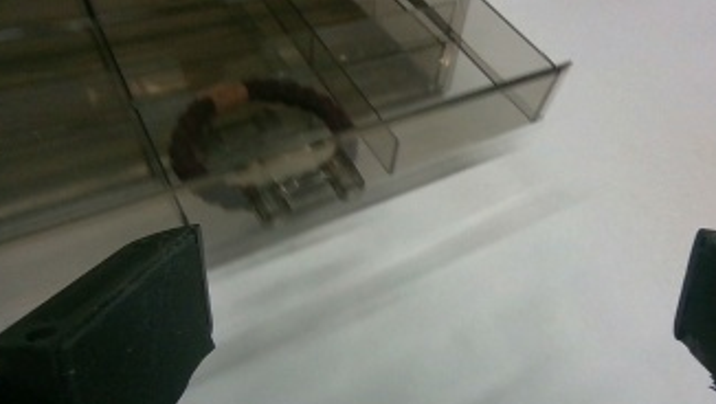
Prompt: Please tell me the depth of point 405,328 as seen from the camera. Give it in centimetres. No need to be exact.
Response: That's 18cm.

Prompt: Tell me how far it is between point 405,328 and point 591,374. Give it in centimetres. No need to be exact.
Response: Roughly 7cm in a straight line.

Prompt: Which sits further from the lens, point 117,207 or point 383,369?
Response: Point 383,369 sits farther back.

